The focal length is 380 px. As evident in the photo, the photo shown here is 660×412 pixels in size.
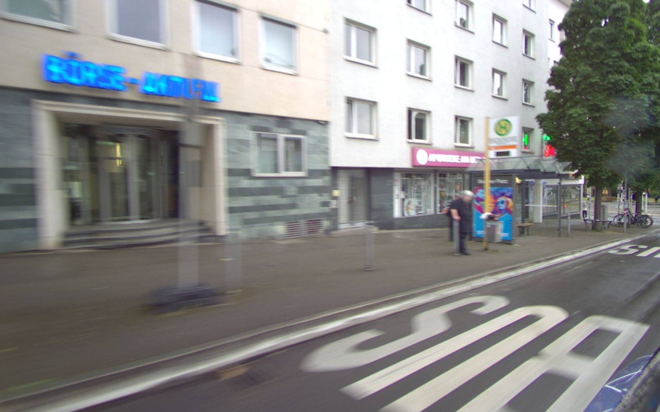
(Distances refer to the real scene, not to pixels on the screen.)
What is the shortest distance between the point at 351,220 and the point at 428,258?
6065 mm

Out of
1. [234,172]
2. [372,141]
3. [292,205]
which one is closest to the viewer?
[234,172]

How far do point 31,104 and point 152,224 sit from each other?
3.66 meters

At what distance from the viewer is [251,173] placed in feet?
35.9

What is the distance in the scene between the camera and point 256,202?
1109cm

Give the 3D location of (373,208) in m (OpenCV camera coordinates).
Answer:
(1.69, 0.07, 14.92)

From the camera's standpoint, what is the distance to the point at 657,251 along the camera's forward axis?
12151 millimetres

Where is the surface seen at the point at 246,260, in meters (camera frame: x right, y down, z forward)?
(-1.77, 1.11, 7.94)

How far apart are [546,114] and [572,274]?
14257 millimetres

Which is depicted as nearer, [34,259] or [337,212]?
[34,259]

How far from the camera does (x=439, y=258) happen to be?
28.0 ft

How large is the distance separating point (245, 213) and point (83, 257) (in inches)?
170

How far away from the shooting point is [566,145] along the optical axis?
1869 cm

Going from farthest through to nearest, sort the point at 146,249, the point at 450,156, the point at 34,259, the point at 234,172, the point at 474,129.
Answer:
the point at 474,129 > the point at 450,156 > the point at 234,172 > the point at 146,249 > the point at 34,259

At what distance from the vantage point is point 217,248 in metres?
9.23

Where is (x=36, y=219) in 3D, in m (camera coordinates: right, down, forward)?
(-6.24, 0.28, 7.77)

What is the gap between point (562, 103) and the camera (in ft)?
65.4

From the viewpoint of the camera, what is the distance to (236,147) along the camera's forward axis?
10644 mm

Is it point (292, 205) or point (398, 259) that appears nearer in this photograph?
point (398, 259)

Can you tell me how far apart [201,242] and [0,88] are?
5335 millimetres

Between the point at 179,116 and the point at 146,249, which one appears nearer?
the point at 146,249

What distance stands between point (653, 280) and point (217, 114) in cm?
1048

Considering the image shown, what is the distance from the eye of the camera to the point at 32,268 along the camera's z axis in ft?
21.0
